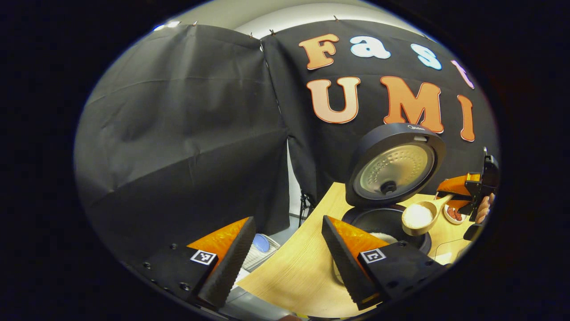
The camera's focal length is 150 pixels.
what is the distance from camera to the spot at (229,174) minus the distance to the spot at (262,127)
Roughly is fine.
-209 mm.
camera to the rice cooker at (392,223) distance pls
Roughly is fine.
296 mm.
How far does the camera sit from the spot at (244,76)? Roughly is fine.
681 mm.
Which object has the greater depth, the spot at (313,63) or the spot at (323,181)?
The spot at (323,181).
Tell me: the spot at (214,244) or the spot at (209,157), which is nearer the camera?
The spot at (214,244).
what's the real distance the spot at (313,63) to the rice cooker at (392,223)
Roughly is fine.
1027 mm.
